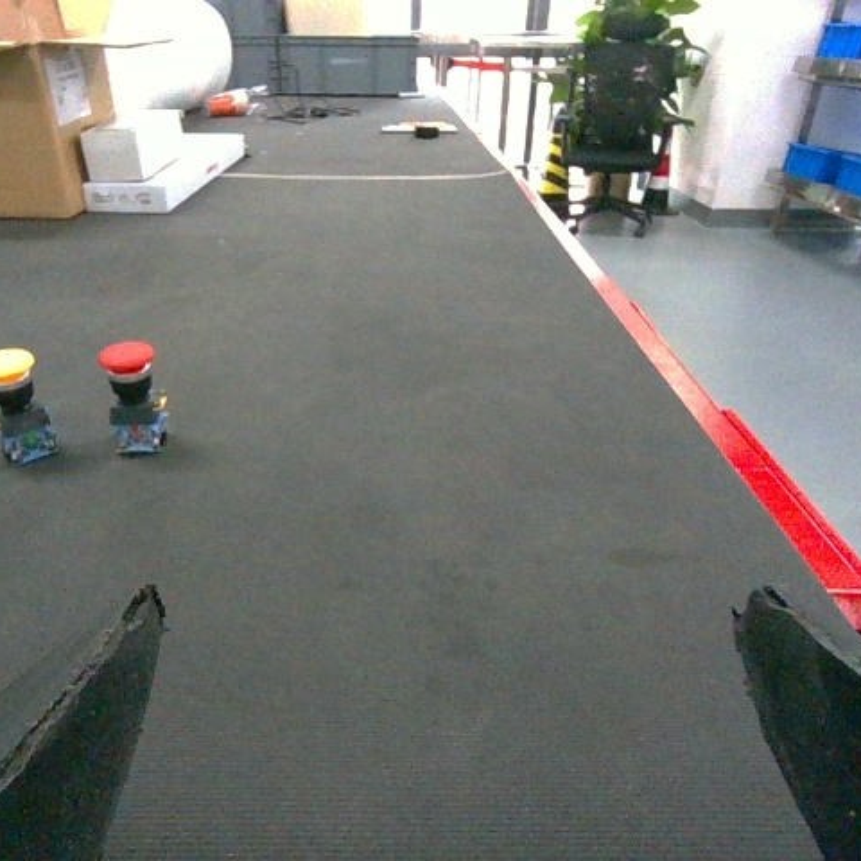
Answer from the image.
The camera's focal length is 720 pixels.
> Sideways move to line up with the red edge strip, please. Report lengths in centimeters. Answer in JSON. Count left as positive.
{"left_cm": -26.7}
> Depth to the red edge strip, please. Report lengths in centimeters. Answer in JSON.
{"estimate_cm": 42.3}
